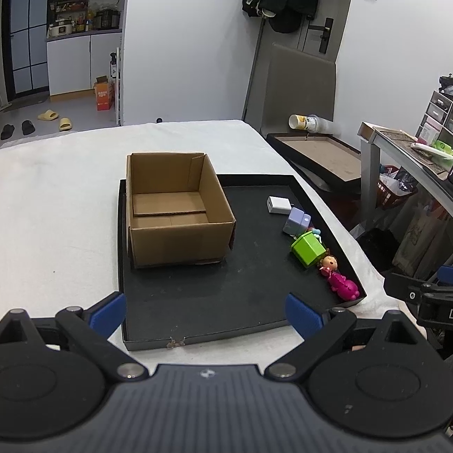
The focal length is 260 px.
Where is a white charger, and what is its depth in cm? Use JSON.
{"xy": [278, 204], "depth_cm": 55.0}
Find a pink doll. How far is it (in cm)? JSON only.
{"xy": [338, 277], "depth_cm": 42.4}
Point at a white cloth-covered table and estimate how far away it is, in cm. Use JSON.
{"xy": [17, 215], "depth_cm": 46.2}
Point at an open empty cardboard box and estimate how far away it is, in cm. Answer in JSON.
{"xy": [174, 215], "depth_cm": 49.9}
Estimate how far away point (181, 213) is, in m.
0.502
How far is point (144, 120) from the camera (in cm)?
170.4
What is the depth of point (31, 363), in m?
0.053
